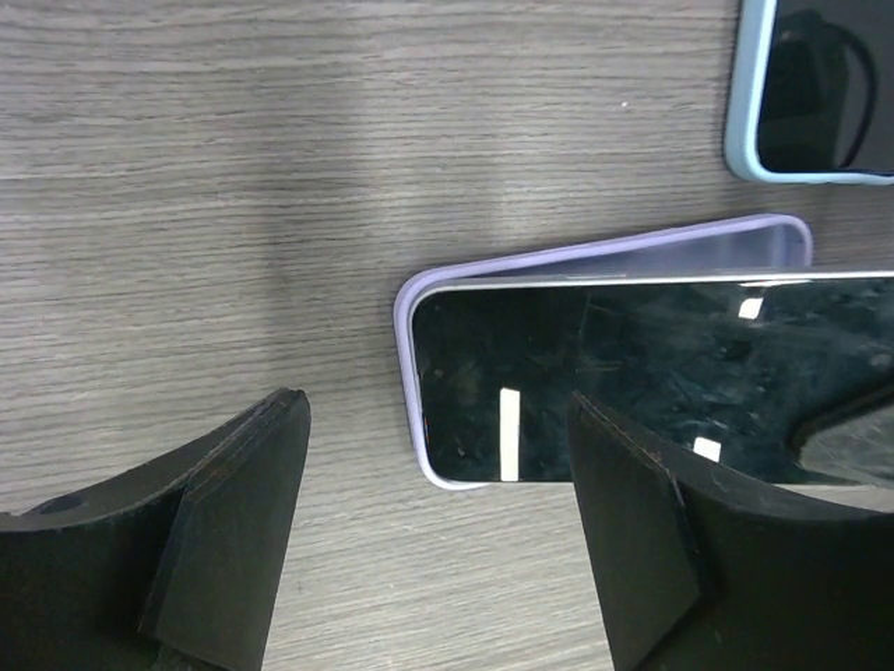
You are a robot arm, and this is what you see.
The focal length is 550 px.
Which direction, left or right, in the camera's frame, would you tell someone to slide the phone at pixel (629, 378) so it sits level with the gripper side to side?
Left
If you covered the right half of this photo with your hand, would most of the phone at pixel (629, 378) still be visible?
No
